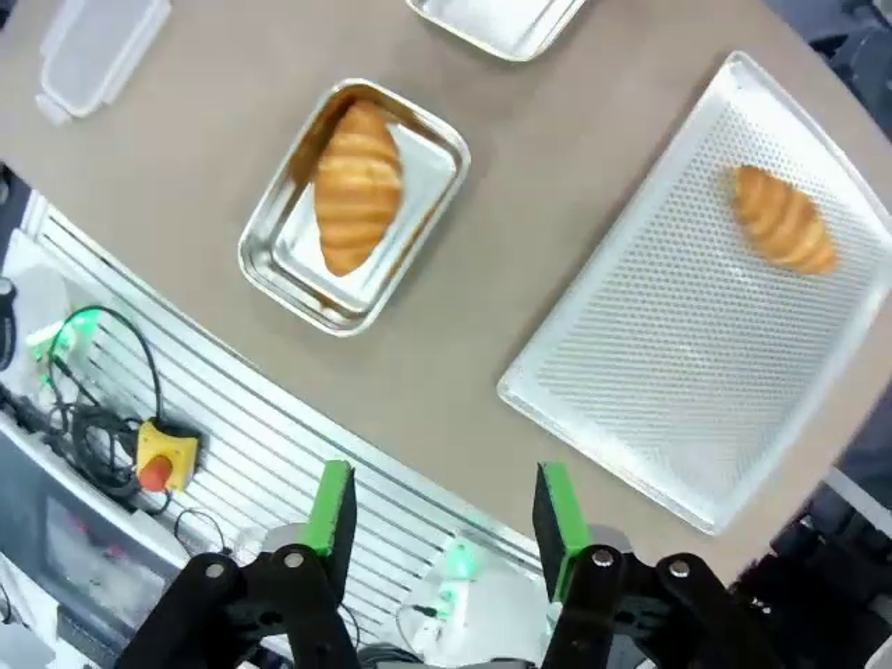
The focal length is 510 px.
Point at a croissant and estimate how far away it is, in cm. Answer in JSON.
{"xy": [358, 186], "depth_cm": 37.6}
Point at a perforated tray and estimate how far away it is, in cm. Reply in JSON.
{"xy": [655, 364], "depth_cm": 44.5}
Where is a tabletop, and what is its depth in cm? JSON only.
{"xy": [558, 236], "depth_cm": 42.4}
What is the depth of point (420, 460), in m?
0.478
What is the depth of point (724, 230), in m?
0.413
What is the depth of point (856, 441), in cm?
140.1
